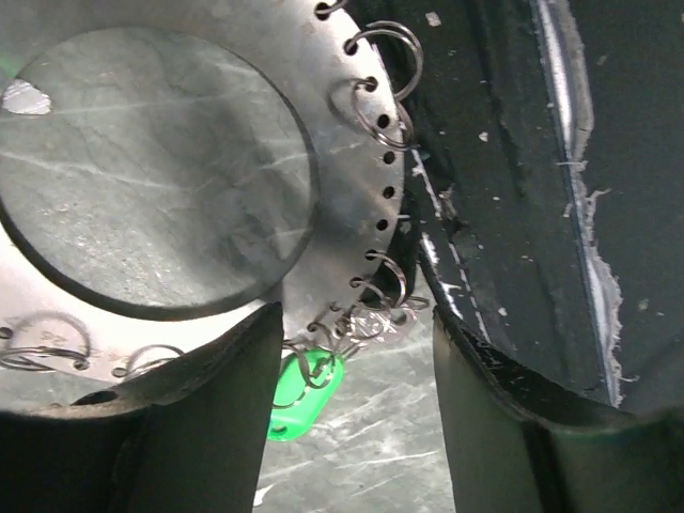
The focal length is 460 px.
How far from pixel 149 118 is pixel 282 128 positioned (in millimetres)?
36

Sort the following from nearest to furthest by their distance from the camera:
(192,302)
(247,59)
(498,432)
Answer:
1. (498,432)
2. (247,59)
3. (192,302)

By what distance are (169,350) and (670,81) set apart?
0.659 ft

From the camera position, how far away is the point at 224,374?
93mm

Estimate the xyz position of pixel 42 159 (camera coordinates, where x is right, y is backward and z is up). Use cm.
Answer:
(-7.9, -12.7, 2.6)

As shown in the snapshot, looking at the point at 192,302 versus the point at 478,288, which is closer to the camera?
the point at 192,302

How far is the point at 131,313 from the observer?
154mm

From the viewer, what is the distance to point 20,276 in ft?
0.459

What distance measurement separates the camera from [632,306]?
20.6cm

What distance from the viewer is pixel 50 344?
15.2 cm

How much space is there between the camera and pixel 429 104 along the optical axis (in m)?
0.144

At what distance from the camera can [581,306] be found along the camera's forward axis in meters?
0.201

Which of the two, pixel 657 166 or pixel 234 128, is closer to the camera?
pixel 234 128

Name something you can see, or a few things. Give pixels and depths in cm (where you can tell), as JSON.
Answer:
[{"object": "black mounting rail", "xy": [523, 182], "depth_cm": 16.4}, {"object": "green key", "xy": [304, 397], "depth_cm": 18.5}, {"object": "keyring", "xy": [359, 110]}]

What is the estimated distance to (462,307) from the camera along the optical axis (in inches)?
7.33

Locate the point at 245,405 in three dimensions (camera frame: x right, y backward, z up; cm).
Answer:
(-2.2, -10.7, -3.4)

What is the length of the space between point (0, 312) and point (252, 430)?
3.49 inches

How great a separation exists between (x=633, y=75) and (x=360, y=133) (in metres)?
0.098
